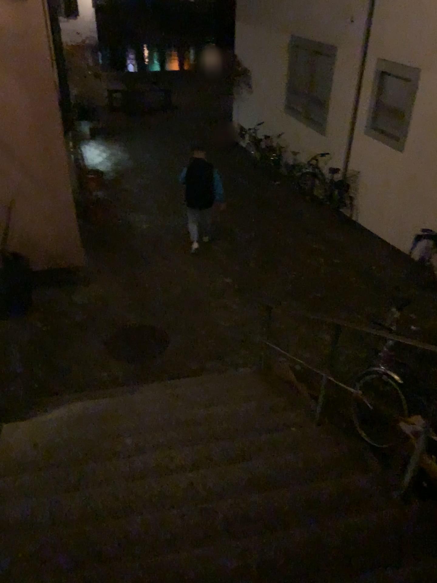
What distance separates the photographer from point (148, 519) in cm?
231

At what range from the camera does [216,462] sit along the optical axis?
2.95 m

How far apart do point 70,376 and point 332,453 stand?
2818 mm

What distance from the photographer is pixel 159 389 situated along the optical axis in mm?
4453

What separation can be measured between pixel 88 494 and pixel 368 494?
1462mm

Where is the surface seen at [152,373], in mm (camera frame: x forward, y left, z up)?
(4773, 644, -873)

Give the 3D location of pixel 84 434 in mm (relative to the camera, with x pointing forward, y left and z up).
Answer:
(3533, 977, -1096)

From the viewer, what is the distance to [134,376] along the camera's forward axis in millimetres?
4762

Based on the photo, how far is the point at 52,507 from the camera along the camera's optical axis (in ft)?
8.30

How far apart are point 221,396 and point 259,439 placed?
916 mm

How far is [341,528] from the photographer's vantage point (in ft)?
6.89

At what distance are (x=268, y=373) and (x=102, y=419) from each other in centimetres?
167

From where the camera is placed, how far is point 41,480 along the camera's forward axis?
2.84 meters

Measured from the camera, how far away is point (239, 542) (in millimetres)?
2098

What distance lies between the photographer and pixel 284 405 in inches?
155

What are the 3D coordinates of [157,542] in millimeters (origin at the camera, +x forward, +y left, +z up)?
(2152, 270, -1145)
